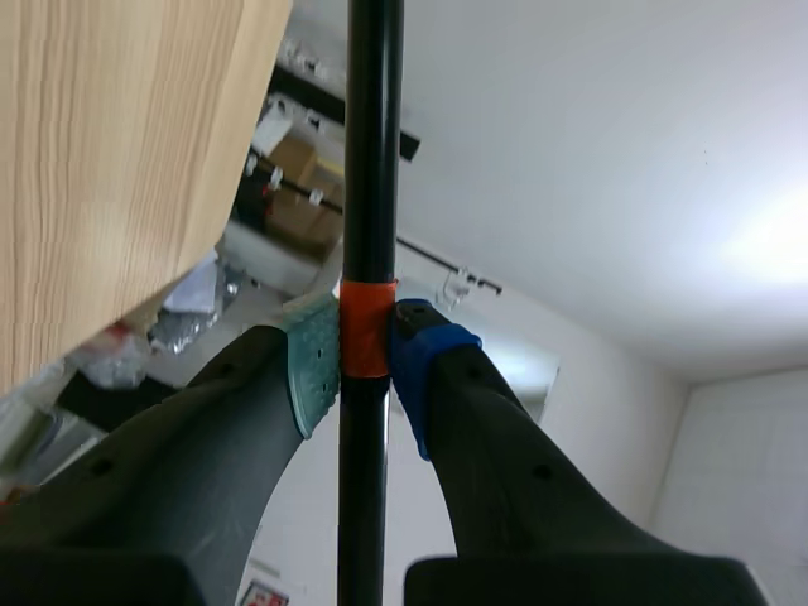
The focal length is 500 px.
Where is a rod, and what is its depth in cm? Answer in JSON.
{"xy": [374, 152], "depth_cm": 10.8}
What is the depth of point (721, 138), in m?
1.349
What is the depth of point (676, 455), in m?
2.521
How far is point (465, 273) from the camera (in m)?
1.680
